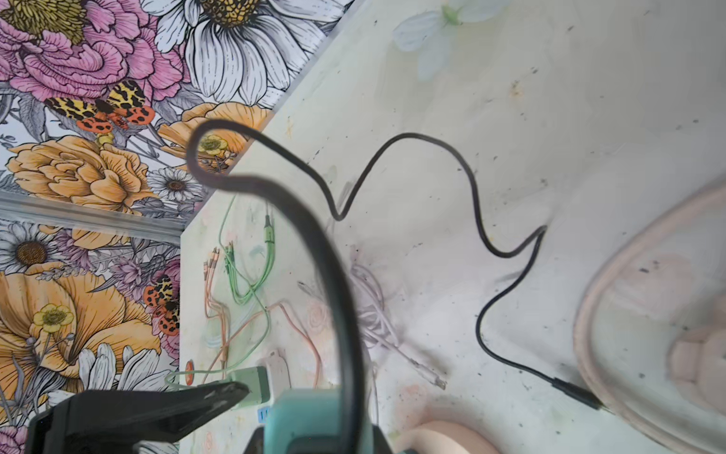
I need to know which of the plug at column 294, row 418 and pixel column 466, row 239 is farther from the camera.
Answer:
It would be pixel column 466, row 239.
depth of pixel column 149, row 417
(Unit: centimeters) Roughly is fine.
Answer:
Somewhere near 13 centimeters.
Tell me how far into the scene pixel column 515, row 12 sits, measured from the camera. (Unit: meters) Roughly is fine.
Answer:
It's roughly 0.28 meters from the lens.
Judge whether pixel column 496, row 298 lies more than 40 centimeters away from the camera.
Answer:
no
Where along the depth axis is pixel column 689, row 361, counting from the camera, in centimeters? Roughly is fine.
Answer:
I'd estimate 16 centimeters.
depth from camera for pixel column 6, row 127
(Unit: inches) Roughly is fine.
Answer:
Pixel column 6, row 127 sits about 18 inches away.
